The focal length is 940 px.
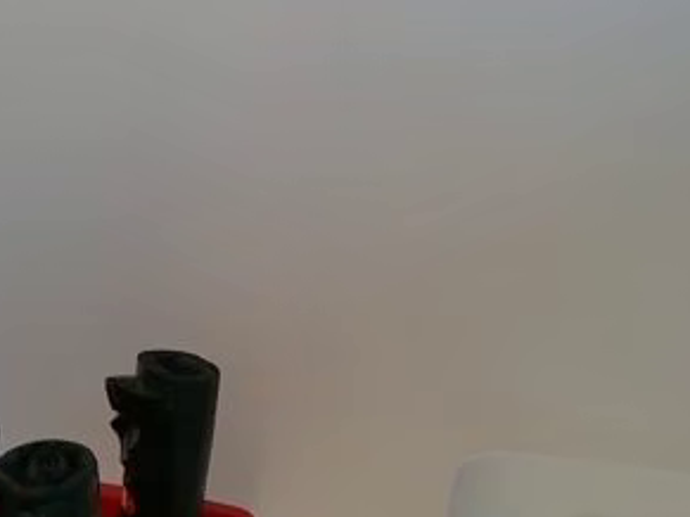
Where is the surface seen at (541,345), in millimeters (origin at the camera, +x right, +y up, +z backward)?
(111, -50, -546)

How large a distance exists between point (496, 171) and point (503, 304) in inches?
3.03

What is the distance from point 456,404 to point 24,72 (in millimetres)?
330

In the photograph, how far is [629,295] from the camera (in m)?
0.53

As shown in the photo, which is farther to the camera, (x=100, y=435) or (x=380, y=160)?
(x=100, y=435)

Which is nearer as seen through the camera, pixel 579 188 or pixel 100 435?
pixel 579 188

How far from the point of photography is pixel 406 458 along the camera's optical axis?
1.916 feet

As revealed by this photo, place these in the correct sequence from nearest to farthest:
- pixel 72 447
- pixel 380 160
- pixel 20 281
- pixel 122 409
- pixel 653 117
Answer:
pixel 72 447, pixel 122 409, pixel 653 117, pixel 380 160, pixel 20 281

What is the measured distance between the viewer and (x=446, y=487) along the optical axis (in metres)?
0.58

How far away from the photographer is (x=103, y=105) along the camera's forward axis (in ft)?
1.81

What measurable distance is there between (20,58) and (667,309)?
0.40 m

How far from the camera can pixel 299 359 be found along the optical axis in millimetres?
578

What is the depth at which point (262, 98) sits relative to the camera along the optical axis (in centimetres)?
53.4

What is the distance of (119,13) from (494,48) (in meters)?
0.21

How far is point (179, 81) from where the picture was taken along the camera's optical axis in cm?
54.0

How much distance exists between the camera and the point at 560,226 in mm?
524

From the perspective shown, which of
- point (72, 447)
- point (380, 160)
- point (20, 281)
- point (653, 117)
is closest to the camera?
point (72, 447)

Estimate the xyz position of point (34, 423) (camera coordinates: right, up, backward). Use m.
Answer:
(-0.216, -0.115, -0.631)

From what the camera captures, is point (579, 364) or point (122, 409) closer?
point (122, 409)

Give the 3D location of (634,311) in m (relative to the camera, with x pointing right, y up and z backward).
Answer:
(0.158, -0.030, -0.531)

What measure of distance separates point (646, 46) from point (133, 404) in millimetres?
312

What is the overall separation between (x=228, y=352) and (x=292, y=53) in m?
0.19

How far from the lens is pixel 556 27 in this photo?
1.625 ft
